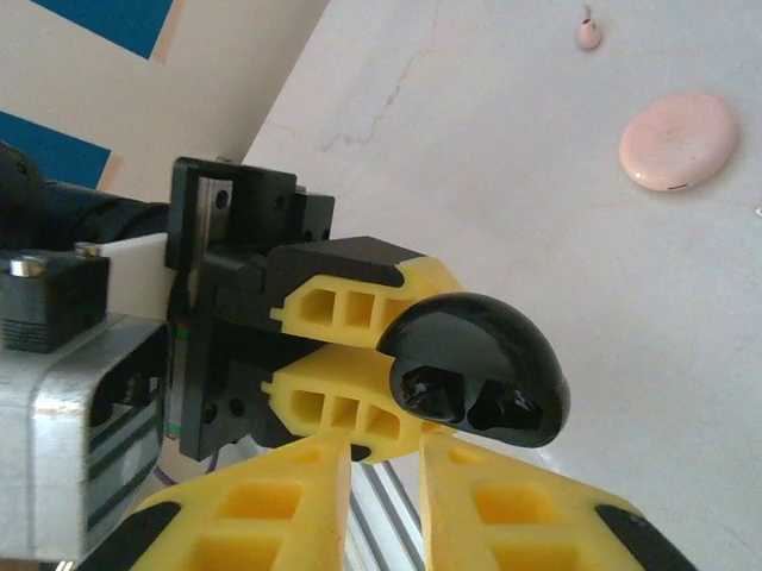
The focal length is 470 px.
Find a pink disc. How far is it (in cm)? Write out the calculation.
Position in the image: (679, 140)
Edge pixels: (646, 108), (712, 175)
Span in the image = √((712 - 646)² + (175 - 108)²) = 94 px
Real span ≈ 4.6 cm
Distance = focal length · real span / span in the image = 470 · 4.6 / 94 = 23.0 cm
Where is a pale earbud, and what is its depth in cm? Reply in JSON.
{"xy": [587, 30], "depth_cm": 27.7}
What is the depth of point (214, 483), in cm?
6.9
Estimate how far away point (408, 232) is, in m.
0.366
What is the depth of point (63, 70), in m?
0.503
